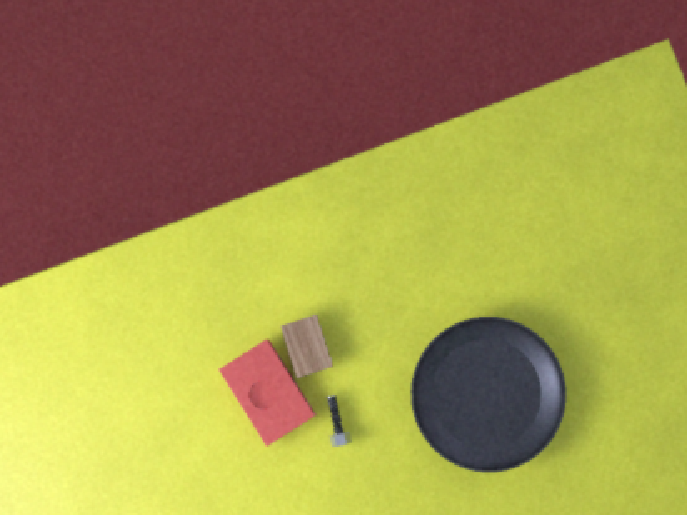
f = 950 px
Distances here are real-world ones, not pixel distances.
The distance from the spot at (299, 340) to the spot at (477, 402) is 16.7 centimeters.
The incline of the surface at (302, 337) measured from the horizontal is 0 degrees.
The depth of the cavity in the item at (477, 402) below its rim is 1.4 centimeters.
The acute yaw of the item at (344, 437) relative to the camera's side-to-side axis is 78 degrees.
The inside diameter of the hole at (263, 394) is 2.5 centimeters.
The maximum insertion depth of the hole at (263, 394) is 0.3 centimeters.
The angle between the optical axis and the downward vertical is 7 degrees.
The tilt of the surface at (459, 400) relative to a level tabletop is 0 degrees.
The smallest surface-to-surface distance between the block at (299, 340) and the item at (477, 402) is 7.0 centimeters.
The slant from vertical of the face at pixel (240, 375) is 90 degrees.
